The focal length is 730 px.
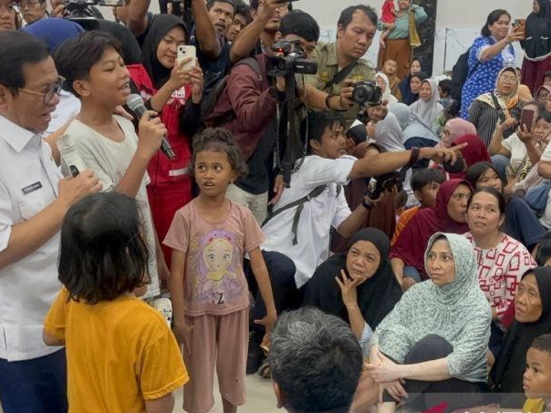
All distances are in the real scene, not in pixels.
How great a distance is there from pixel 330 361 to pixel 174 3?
230 centimetres

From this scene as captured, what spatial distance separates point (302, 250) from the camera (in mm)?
3463

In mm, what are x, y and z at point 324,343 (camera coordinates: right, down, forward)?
(94, 264, 1398)

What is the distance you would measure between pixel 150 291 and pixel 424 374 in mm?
1132

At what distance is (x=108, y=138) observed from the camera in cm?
222

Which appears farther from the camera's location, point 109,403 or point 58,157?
point 58,157

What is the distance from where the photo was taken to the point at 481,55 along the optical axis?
6.68 meters

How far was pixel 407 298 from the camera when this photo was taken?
307cm

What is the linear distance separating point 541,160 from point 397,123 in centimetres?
120

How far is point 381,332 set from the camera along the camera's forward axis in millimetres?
3043

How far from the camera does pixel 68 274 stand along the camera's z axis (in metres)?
1.65

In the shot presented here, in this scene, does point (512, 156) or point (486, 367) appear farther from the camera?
point (512, 156)

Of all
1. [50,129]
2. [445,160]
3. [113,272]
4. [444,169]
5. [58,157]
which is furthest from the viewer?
[444,169]

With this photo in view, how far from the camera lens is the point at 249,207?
10.9 feet

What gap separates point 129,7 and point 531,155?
2638mm

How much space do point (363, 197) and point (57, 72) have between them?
2068 millimetres

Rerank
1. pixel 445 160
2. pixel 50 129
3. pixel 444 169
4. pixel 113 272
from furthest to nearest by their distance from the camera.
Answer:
pixel 444 169
pixel 445 160
pixel 50 129
pixel 113 272

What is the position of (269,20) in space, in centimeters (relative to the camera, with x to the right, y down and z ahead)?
(-3, -85, 333)

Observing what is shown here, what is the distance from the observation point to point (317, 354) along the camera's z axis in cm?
138

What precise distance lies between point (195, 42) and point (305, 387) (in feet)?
7.68

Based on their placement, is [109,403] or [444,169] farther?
[444,169]

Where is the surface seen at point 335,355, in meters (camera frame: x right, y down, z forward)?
(0.11, 0.28, 1.38)

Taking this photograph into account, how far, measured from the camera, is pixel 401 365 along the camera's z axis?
2.88 meters
